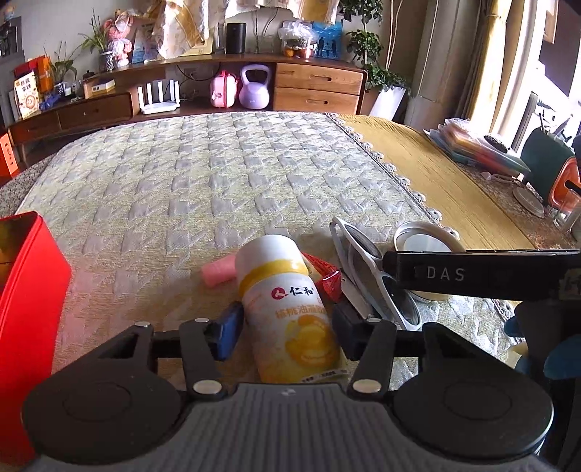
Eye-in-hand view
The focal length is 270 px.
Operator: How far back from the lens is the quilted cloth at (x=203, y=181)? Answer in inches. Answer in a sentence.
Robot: Measured from the camera, the quilted cloth at (x=203, y=181) is 11.3 in away.
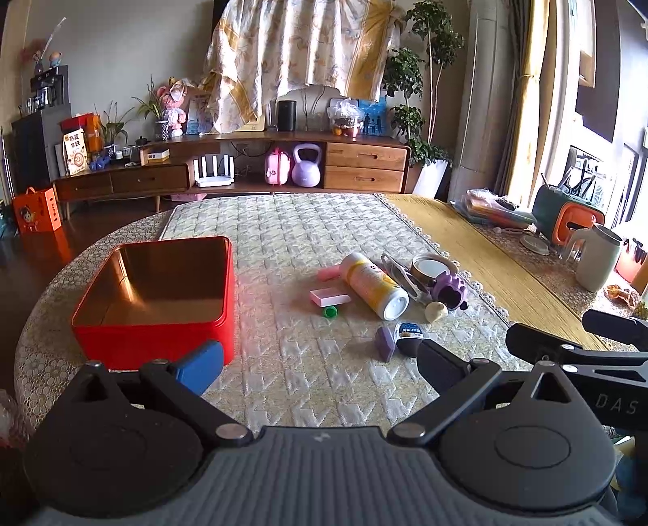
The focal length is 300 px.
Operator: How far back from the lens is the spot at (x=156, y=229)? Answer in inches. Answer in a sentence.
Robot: Measured from the camera, the spot at (x=156, y=229) is 22.3 in away.
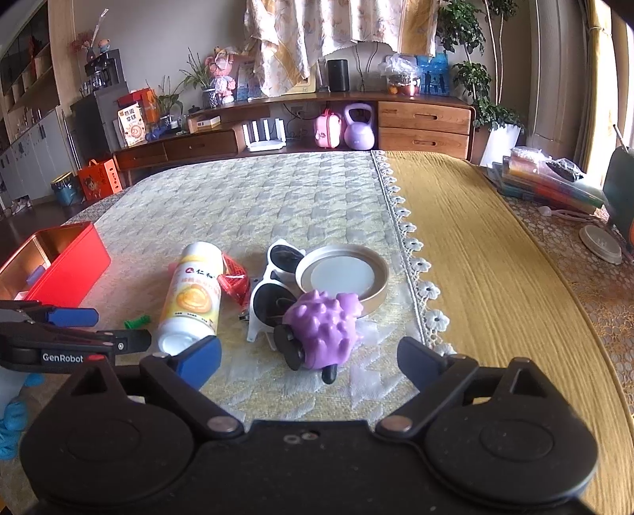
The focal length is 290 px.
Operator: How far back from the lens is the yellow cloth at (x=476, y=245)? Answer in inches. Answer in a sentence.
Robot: Measured from the camera, the yellow cloth at (x=476, y=245) is 11.5 in away.
